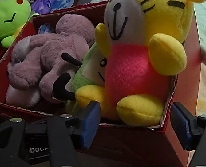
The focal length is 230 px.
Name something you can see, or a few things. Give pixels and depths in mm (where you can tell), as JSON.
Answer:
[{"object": "mauve plush", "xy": [51, 53], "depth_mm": 310}, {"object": "red cardboard box", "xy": [191, 75]}, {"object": "green frog plush", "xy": [6, 19], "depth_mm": 534}, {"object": "yellow tiger plush", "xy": [134, 71], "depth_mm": 206}]

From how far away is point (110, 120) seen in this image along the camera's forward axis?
0.849 ft

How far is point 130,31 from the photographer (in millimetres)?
207

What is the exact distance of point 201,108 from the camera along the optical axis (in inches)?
11.98

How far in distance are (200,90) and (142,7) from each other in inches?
7.37

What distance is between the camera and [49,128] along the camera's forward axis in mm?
92

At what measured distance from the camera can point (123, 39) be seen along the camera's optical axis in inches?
8.48

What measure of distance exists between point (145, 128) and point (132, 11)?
0.343ft

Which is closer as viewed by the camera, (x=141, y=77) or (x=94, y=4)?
(x=141, y=77)

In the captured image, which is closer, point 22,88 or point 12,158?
point 12,158

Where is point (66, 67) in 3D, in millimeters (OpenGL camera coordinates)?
(-48, 19, -295)

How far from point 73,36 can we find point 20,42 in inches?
3.90

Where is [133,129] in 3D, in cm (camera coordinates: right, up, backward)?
(2.5, -3.9, -19.0)

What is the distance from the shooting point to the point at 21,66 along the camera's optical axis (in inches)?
11.87

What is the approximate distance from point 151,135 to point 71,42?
0.623 feet

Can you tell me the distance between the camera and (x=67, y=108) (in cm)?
29.6

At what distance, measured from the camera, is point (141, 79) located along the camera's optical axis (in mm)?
202
